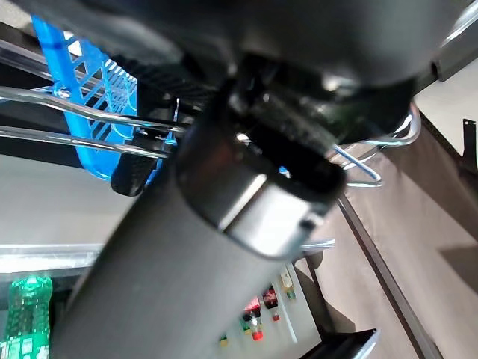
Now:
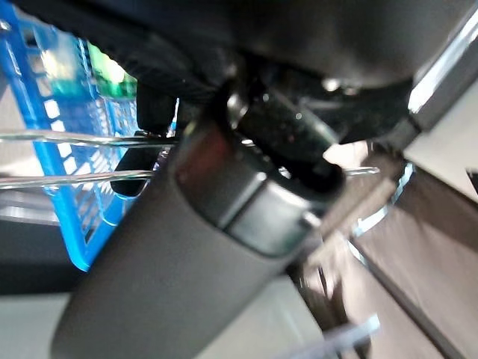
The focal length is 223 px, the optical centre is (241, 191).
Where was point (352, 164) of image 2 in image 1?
hidden
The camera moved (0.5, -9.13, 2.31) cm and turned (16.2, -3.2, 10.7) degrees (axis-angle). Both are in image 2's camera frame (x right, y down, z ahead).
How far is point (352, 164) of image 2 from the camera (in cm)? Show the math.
Same point in image 1: hidden, so can't triangulate
Depth ≈ 111.2 cm
